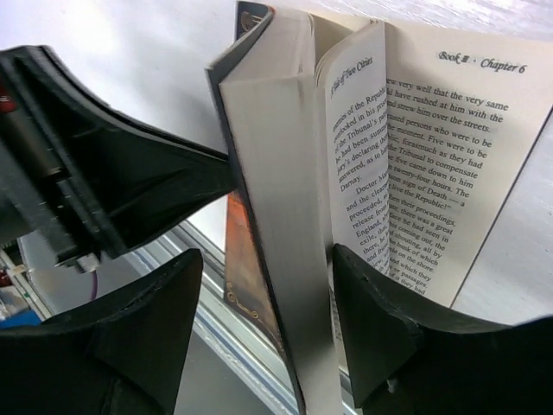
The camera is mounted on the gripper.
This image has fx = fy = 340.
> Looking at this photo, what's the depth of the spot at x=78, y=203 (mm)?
154 mm.
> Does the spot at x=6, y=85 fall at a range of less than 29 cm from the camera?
Yes.
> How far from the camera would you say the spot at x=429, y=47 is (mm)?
140 mm.
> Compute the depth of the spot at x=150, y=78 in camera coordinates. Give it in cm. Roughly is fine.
26 cm.
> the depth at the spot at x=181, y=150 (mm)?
181 mm.
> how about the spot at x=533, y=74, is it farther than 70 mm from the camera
Yes.
